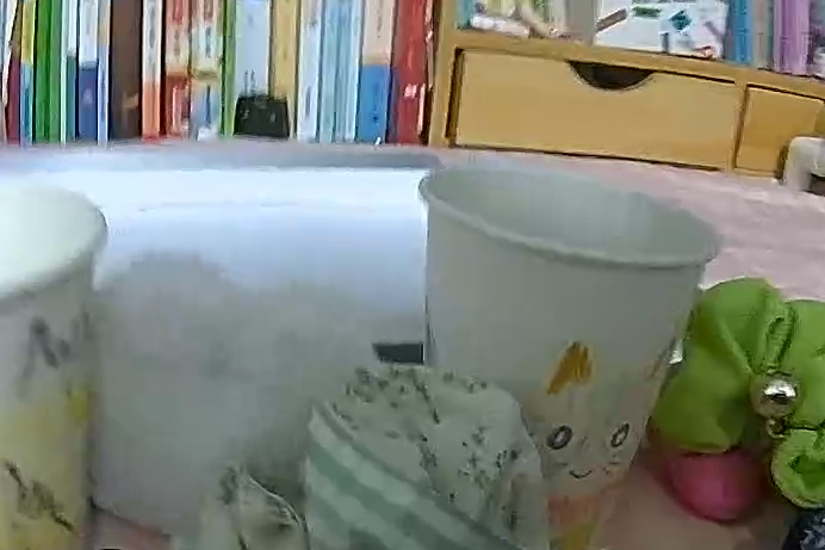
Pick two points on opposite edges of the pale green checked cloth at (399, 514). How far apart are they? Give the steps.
Physical span ≈ 7.1 cm
Edges: (202, 518), (546, 512)
Span in pixels = √((546 − 202)² + (518 − 512)²) = 344 px
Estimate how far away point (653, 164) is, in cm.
64.8
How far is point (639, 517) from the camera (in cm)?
24.9
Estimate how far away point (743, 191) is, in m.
0.61
